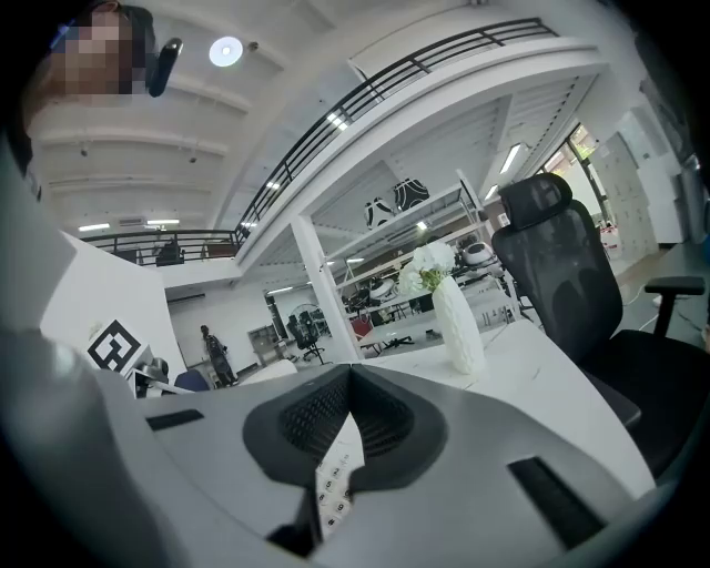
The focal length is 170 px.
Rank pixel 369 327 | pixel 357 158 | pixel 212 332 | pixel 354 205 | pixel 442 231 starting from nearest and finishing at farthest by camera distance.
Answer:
pixel 357 158 → pixel 369 327 → pixel 354 205 → pixel 212 332 → pixel 442 231

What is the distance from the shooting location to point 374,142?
1.497m

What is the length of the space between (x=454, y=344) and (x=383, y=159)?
2133mm

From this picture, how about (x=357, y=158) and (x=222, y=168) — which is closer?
(x=357, y=158)

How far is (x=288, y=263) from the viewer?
488.3cm

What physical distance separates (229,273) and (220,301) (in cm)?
123.9

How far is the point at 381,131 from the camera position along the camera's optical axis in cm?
142.9

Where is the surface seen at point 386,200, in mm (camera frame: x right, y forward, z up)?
(666, 3243, 1700)

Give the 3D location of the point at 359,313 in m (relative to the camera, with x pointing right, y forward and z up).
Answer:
(0.067, 2.048, -0.394)

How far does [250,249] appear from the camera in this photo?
3134 mm

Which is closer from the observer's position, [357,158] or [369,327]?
[357,158]

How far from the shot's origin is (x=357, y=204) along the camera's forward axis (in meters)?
3.095

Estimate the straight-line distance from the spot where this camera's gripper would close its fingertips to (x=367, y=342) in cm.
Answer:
216.6

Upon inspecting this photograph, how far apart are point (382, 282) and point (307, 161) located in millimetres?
2457

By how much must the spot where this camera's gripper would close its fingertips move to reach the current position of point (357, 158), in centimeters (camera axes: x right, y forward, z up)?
(4.3, 152.7, 145.0)

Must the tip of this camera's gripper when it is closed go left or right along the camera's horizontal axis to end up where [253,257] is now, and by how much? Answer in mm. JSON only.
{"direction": "left", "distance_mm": 2080}

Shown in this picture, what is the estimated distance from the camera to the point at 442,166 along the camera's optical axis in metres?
2.406

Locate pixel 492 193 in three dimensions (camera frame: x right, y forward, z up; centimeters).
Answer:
(382.5, 354.8, 245.8)

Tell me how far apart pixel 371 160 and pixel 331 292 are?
5.660ft

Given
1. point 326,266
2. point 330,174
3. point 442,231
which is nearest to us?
point 330,174

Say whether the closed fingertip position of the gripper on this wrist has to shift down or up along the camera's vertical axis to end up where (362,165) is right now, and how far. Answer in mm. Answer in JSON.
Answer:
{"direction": "up", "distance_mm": 1410}

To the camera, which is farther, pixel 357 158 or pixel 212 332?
pixel 212 332

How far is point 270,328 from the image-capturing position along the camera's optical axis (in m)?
4.711

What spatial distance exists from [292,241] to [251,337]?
3094mm

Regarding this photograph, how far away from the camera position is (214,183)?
13.753 ft

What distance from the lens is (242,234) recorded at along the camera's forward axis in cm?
380.7

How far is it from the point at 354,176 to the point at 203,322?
16.119ft
